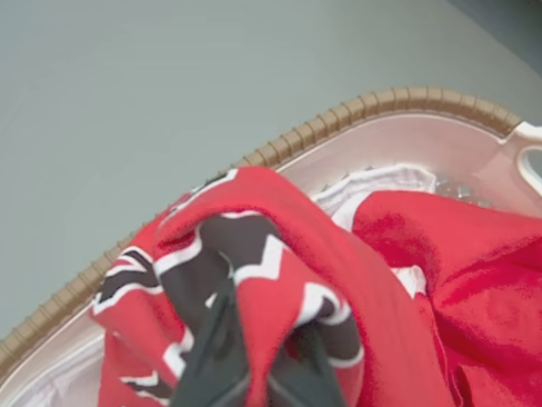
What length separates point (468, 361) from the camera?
9.81 inches

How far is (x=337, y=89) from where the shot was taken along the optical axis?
48.6 centimetres

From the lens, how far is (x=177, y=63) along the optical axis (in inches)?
19.45

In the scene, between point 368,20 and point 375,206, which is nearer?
point 375,206

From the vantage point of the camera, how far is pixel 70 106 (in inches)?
18.62

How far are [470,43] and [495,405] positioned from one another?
1.202 ft

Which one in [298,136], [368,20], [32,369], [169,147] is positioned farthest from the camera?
[368,20]

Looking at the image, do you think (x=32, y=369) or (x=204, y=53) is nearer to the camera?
(x=32, y=369)

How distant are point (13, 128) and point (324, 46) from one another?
0.276m

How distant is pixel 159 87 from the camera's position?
48.3 centimetres

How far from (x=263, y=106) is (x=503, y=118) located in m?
0.237

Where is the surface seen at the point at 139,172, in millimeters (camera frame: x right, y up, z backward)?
(-106, 24, -446)

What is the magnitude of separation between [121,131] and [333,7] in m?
0.222

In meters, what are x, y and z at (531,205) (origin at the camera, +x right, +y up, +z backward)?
(0.132, -0.001, -0.284)

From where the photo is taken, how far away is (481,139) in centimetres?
28.8

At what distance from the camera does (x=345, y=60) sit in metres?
0.500

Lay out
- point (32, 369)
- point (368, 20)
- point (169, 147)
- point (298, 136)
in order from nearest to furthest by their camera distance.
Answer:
point (32, 369), point (298, 136), point (169, 147), point (368, 20)

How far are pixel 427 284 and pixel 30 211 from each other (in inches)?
12.52

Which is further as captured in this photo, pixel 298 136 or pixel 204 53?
pixel 204 53

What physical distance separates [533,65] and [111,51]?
1.200ft

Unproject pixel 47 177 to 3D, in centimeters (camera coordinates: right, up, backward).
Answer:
(-18.2, 2.2, -44.3)

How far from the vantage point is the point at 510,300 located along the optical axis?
0.253m

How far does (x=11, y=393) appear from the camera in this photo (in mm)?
227
